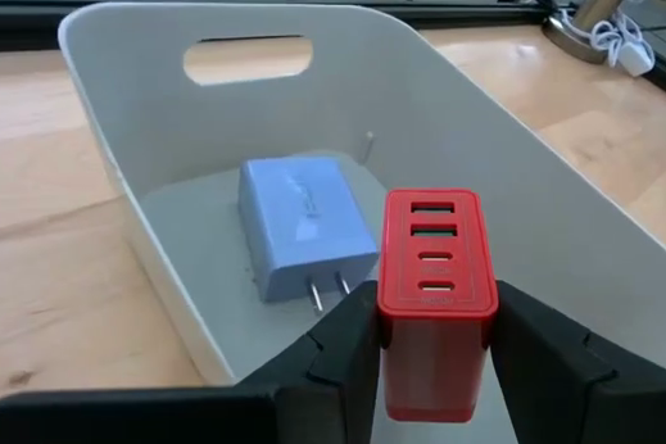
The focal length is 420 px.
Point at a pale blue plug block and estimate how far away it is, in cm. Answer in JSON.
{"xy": [309, 241], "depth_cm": 16.2}
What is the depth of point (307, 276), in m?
0.165
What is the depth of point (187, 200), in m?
0.188
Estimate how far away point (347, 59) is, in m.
0.201
